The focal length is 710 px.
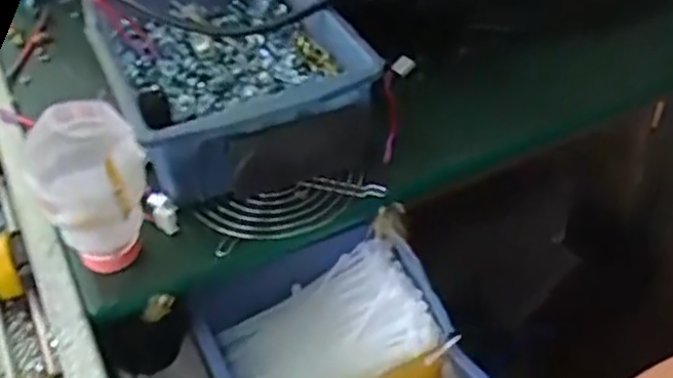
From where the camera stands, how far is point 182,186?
0.51 metres

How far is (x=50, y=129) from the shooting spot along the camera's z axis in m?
0.45

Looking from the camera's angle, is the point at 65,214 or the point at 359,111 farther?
the point at 359,111

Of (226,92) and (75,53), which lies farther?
(75,53)

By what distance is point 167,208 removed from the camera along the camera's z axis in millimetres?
506

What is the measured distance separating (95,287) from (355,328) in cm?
18.1

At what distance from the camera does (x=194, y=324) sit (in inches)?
19.49

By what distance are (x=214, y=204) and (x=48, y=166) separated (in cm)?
12.0

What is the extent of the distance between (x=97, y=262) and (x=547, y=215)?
561 millimetres

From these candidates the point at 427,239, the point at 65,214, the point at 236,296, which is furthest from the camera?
the point at 427,239

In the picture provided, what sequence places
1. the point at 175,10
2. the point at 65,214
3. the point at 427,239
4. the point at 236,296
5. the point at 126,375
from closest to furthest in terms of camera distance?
the point at 65,214 < the point at 126,375 < the point at 236,296 < the point at 175,10 < the point at 427,239

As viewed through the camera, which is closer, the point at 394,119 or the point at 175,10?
the point at 394,119

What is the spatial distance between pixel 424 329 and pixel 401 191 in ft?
0.55

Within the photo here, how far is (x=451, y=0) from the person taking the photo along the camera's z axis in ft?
2.14

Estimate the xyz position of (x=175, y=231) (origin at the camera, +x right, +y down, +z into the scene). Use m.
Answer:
(-0.114, 0.030, 0.505)

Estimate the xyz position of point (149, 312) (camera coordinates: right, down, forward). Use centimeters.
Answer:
(-12.3, 8.2, 46.9)

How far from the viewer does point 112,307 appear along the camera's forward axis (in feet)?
1.53

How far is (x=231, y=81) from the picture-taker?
558 millimetres

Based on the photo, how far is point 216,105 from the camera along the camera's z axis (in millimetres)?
538

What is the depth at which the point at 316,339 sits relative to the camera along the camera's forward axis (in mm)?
516

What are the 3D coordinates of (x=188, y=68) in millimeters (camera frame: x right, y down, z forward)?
(-119, -97, 574)

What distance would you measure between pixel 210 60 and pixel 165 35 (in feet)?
0.19

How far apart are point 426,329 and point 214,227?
0.544 ft
